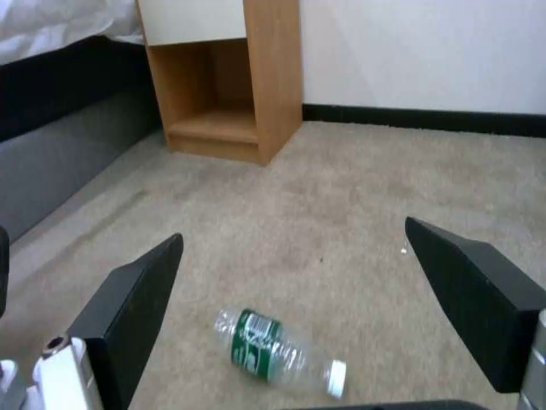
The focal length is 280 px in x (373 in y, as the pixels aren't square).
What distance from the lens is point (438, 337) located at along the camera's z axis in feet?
1.311

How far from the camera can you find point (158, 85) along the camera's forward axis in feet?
3.040

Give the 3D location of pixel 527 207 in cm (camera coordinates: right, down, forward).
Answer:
(52.8, 0.8, 57.4)

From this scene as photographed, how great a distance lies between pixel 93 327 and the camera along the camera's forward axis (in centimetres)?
7.7

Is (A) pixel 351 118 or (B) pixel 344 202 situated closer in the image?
(B) pixel 344 202

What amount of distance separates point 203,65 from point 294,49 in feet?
1.246

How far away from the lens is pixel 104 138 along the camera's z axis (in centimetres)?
95.4

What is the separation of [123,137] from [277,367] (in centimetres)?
95.1

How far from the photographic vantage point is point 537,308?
0.236ft

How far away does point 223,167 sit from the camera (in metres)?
0.876

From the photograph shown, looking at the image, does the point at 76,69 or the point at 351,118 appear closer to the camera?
the point at 76,69

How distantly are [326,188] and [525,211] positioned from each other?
1.343ft

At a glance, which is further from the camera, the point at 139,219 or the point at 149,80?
the point at 149,80

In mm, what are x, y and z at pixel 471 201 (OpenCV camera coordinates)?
(438, -1, 610)

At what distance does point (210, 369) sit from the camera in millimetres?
408

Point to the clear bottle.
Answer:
(273,349)

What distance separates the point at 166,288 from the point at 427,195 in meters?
0.671

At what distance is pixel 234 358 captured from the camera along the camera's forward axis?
369mm
